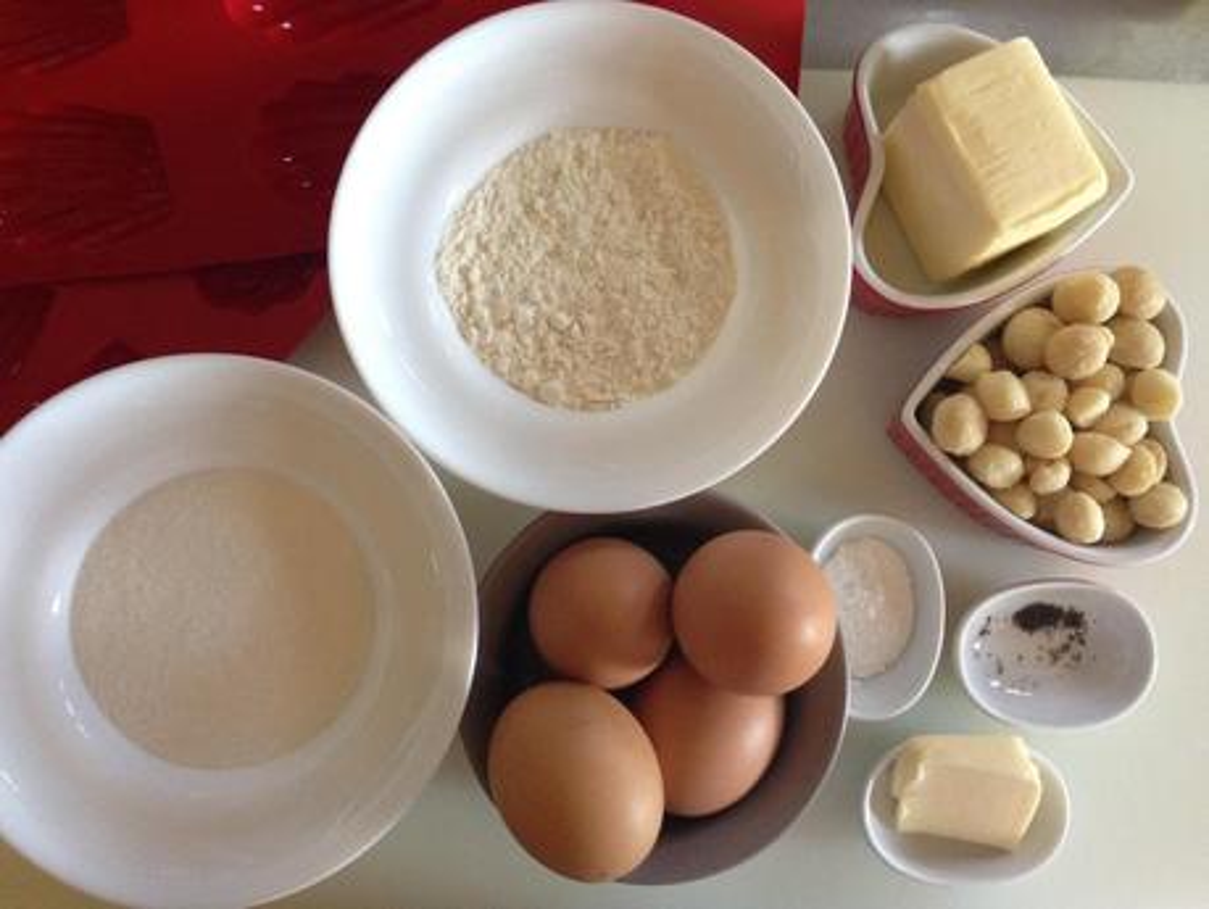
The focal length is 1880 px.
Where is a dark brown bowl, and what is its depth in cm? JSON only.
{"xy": [525, 670], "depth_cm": 52.3}
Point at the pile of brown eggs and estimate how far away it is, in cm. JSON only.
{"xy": [651, 691], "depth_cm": 51.0}
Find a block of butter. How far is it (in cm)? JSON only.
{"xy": [986, 159], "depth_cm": 52.3}
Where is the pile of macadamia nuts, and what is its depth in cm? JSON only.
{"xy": [1070, 409], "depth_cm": 53.9}
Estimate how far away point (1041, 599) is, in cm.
55.1
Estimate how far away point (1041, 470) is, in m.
0.537
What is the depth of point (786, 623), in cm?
48.0
